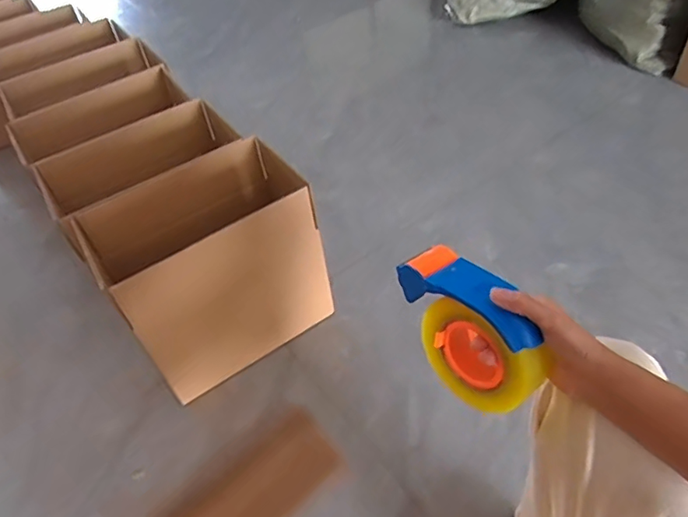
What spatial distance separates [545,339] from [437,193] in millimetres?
902

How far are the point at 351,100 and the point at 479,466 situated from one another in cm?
128.5

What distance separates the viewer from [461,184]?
1326mm

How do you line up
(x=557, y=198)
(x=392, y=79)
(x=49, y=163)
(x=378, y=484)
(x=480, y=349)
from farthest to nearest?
(x=392, y=79) → (x=557, y=198) → (x=49, y=163) → (x=378, y=484) → (x=480, y=349)

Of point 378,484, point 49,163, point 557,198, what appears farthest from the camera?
point 557,198

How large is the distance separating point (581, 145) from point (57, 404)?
1.290 meters

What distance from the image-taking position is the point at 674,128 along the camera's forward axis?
1.305 meters

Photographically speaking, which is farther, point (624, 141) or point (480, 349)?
point (624, 141)

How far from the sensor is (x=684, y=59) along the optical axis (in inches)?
64.49

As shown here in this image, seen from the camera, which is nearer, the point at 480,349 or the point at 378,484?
the point at 480,349

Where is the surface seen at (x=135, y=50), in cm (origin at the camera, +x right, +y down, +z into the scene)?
(-51.2, -51.1, 130.0)

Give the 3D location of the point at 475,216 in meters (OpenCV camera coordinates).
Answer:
(0.319, -0.101, 1.291)

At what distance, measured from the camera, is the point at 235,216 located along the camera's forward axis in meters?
1.029

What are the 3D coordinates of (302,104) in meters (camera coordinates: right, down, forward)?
(-0.143, -0.528, 1.821)

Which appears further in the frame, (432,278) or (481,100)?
(481,100)

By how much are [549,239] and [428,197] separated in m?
0.309

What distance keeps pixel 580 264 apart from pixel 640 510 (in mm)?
764

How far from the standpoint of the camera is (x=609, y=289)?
1062 millimetres

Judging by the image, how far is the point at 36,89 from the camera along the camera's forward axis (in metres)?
1.245

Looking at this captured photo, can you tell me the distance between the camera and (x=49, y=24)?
146.1cm

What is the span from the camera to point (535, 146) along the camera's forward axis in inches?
52.89

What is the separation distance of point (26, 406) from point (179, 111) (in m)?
0.593

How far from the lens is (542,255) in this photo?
118.5cm
